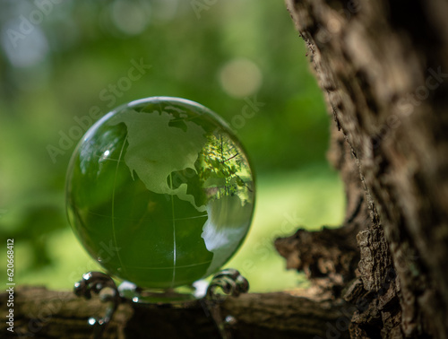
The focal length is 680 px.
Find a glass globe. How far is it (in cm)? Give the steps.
Location: (159, 192)
Opposite edges: (136, 100), (185, 283)
Size in the image = √((185 - 136)² + (283 - 100)²) = 189 px
True size ≈ 8.0 cm
Distance from the camera = focal length · true size / size in the image = 680 · 8.0 / 189 = 28.8 cm
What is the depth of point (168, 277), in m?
0.294
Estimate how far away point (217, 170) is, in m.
0.286
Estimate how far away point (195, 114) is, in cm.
29.6
